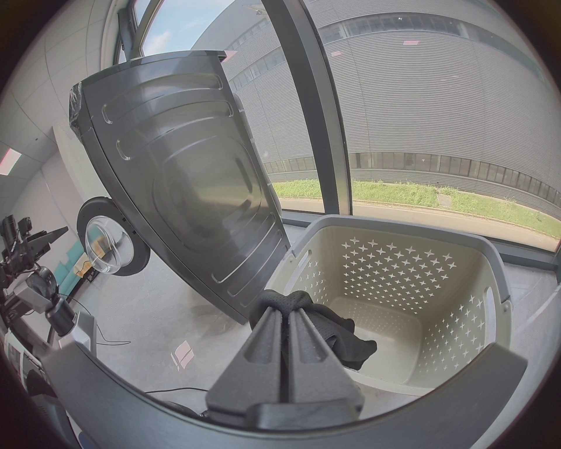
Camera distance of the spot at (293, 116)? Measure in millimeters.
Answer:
553mm
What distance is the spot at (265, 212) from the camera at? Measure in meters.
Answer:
0.522m
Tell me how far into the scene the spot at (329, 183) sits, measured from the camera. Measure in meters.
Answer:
0.535m
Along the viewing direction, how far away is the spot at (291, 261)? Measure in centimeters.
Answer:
27.8cm
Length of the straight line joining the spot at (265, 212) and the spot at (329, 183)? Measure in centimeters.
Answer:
25.6cm
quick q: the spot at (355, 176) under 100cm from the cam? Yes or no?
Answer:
yes
